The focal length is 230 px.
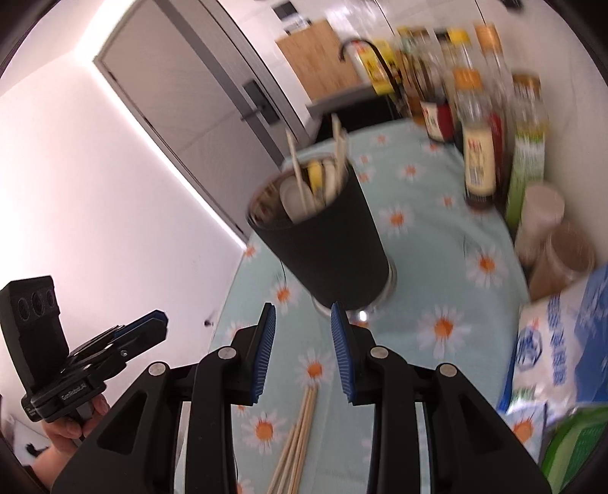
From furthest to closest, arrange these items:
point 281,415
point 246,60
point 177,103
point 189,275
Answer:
point 189,275 > point 177,103 > point 246,60 > point 281,415

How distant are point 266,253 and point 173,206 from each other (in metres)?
1.329

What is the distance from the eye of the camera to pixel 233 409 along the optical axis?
0.260 meters

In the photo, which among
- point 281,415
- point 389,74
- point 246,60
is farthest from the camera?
point 246,60

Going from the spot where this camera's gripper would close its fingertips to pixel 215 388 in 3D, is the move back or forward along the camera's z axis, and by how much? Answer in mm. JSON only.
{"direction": "back", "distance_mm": 70}

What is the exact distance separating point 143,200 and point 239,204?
0.702 metres

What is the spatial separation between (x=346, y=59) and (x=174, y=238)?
147.2cm

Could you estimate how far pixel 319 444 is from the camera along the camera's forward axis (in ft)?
0.620

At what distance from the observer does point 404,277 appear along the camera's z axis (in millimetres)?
276

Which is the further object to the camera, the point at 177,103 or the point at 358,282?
the point at 177,103

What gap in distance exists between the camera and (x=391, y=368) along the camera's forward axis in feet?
0.221

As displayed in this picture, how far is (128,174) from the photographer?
1121 millimetres

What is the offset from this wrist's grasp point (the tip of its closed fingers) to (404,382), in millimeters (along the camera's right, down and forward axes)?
(31, 5, -69)

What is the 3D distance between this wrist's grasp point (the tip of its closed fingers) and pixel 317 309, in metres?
0.183

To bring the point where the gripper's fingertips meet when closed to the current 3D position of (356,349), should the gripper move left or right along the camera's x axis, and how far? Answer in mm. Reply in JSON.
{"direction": "right", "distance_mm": 20}

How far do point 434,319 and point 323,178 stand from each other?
197 mm

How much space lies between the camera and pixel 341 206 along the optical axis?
0.585 feet

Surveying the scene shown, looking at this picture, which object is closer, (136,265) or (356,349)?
(356,349)

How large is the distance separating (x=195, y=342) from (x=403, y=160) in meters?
1.651

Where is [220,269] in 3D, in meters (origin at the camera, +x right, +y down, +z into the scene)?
(-0.639, 0.140, 1.762)

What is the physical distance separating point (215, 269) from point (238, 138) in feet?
3.239

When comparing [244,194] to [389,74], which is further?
[244,194]

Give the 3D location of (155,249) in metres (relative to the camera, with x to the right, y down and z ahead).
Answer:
(-0.941, -0.020, 1.299)

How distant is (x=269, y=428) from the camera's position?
0.734 feet

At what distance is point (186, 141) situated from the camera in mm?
1244

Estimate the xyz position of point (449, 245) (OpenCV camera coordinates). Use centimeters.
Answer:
(19.7, -0.9, 26.6)

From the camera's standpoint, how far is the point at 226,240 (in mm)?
1844
